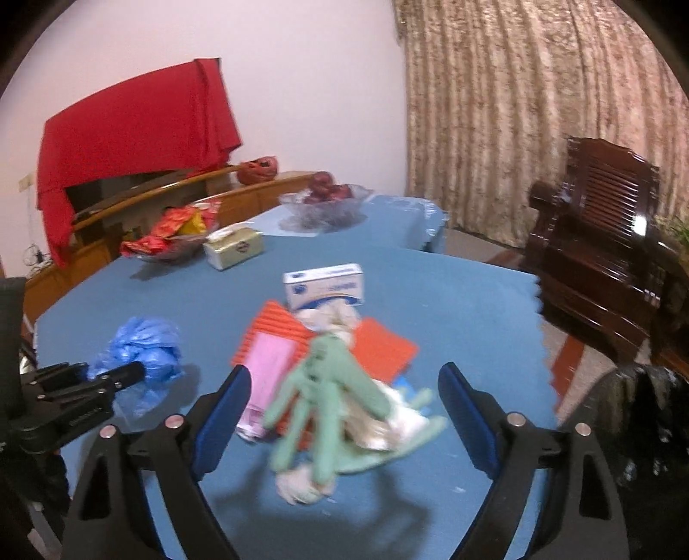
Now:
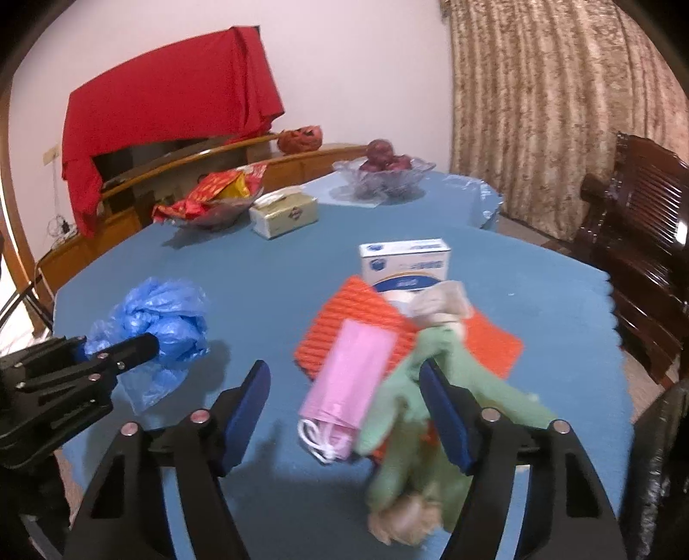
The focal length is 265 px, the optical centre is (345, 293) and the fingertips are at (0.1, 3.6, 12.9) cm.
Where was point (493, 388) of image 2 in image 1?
[350, 380]
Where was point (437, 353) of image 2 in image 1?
[317, 355]
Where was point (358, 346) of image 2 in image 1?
[266, 352]
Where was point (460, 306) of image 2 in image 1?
[346, 318]
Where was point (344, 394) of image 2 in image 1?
[257, 387]
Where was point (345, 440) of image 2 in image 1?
[259, 421]
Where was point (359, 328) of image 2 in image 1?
[267, 340]
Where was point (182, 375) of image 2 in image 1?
[163, 394]
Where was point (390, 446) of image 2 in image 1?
[287, 425]
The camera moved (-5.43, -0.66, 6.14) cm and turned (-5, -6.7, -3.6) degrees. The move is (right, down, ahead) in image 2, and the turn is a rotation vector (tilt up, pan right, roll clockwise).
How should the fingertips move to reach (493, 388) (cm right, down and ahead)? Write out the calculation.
Same point in image 1: (350, 380)
Lens distortion: too large to triangulate
Estimated depth ~ 11.1 cm
Right of the camera ~ 7.4 cm
Down from the camera ~ 4.7 cm
Offset = (right, down, depth) - fingertips = (7.4, 4.7, 11.1) - (0.1, 3.6, 12.9) = (7.3, 1.1, -1.8) cm
Would closing now pinch that exact spot? no
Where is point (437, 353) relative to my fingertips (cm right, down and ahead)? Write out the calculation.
Same point in image 1: (317, 355)
Lens distortion: too large to triangulate
Estimated depth ~ 15.1 cm
Right of the camera ~ 5.6 cm
Down from the camera ~ 3.7 cm
Offset = (right, down, depth) - fingertips = (5.6, 3.7, 15.1) - (0.1, 3.6, 12.9) = (5.5, 0.1, 2.2) cm
Would closing now pinch that exact spot? no
